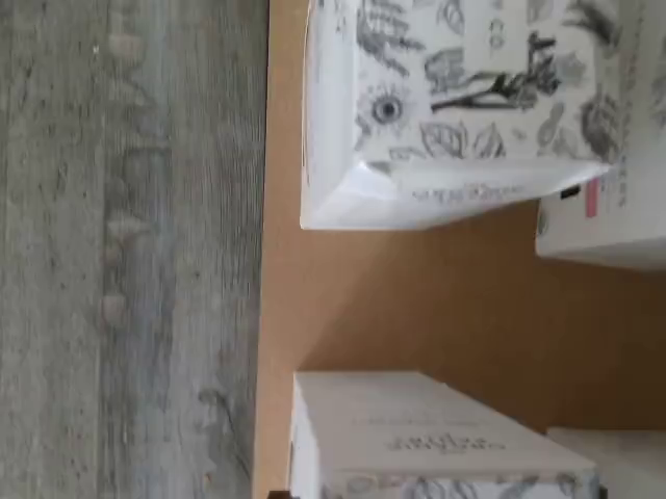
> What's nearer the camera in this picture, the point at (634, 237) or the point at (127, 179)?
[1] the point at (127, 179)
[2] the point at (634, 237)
[2]
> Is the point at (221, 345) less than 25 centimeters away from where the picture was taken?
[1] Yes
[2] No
[2]
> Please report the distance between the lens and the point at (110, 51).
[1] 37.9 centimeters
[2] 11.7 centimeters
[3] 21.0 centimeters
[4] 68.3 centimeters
[1]
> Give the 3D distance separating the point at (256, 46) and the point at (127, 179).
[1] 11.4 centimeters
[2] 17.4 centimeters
[1]
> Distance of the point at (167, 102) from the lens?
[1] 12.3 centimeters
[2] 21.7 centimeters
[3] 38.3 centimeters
[3]
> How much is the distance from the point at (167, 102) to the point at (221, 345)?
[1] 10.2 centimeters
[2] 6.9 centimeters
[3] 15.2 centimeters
[3]
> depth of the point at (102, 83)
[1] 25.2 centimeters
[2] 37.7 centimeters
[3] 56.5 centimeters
[2]
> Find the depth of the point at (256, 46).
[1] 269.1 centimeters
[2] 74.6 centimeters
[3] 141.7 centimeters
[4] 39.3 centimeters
[4]
